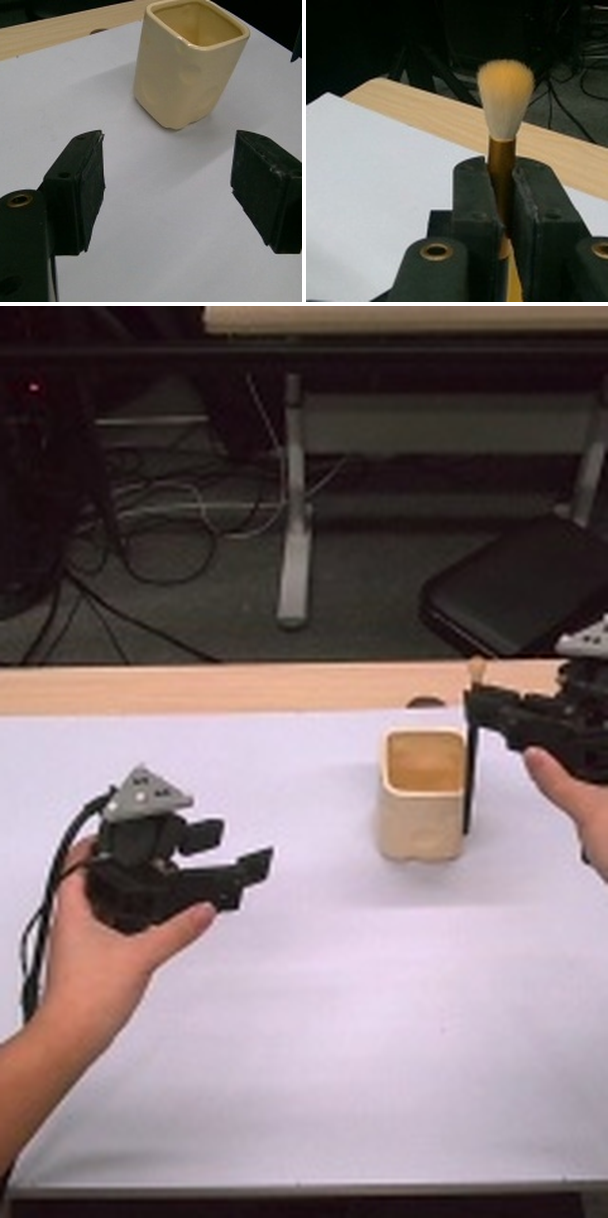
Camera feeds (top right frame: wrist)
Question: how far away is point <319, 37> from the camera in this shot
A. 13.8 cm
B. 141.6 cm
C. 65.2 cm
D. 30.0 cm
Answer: B

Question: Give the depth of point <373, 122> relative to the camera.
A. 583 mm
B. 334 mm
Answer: A

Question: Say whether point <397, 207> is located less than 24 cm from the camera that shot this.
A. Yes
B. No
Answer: B

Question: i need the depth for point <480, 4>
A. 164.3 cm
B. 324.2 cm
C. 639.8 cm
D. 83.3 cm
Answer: A

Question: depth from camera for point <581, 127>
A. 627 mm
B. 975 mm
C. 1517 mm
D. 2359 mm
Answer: C

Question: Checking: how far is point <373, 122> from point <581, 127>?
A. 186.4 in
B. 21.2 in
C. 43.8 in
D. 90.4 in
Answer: C

